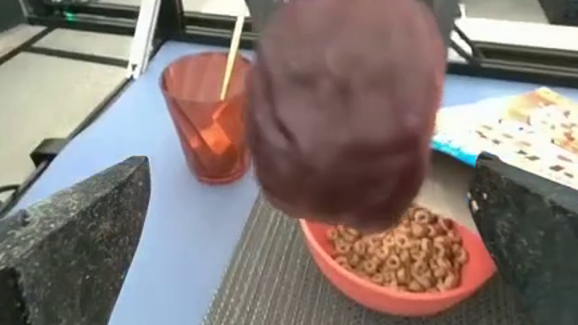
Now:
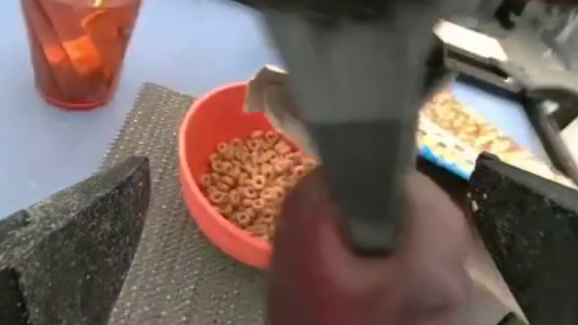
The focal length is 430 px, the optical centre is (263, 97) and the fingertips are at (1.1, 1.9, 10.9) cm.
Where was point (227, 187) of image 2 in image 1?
[352, 238]
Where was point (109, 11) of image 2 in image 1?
[232, 101]
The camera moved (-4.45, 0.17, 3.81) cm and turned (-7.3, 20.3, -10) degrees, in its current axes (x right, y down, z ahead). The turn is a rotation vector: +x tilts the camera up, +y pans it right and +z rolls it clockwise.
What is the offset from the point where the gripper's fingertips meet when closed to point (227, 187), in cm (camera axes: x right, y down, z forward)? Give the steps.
In image 1: (352, 238)
Lens distortion: small
Corrected for the turn = (352, 238) rotated by (7.3, -20.3, 10) degrees = (178, 179)
Shift in x = 178 − 227 = -49 px
Pixels from centre = 178 − 263 = -85 px
Depth = (focal length × move right − pixels from centre × move ahead) / shift = (430 × (-4.45) − (-85) × 3.81) / (-49) = (-1913.5 − (-323.85)) / (-49) = -1589.65 / (-49) = 32.4 cm
Right of the camera = (x − centre x) × depth / focal length = (227 − 263) × 32.4 / 430 = -2.7 cm
Down from the camera = (y − centre y) × depth / focal length = (187 − 97) × 32.4 / 430 = 6.8 cm
From the fingertips = (right, down, depth) − fingertips = (-2.7, 6.8, 32.4) − (1.1, 1.9, 10.9) = (-3.8, 4.9, 21.5) cm
If I closed now, would that point be between the fingertips? no
